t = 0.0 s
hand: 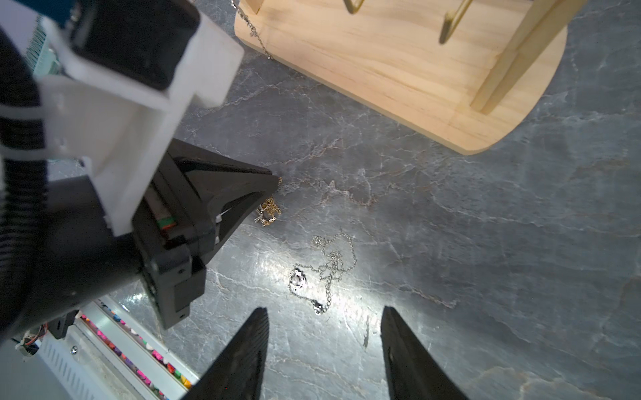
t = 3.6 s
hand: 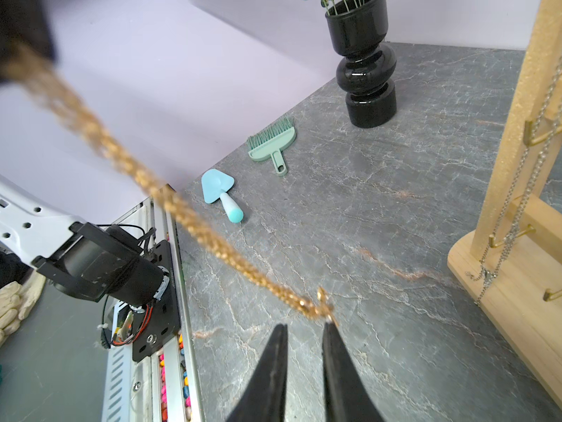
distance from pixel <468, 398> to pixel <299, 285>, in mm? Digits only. 186
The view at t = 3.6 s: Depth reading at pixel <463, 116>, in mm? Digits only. 348
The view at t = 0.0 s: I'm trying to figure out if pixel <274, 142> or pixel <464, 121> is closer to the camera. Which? pixel <464, 121>
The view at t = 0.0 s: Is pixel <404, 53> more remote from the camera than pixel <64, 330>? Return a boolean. False
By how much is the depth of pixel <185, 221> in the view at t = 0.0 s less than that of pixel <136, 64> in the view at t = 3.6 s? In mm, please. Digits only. 391
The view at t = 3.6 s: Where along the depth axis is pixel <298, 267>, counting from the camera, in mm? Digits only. 323
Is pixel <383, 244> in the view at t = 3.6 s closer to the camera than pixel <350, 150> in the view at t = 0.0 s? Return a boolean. False
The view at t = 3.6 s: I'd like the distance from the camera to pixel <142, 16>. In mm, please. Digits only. 465
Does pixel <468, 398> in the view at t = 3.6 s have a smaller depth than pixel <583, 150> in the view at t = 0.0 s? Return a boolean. False
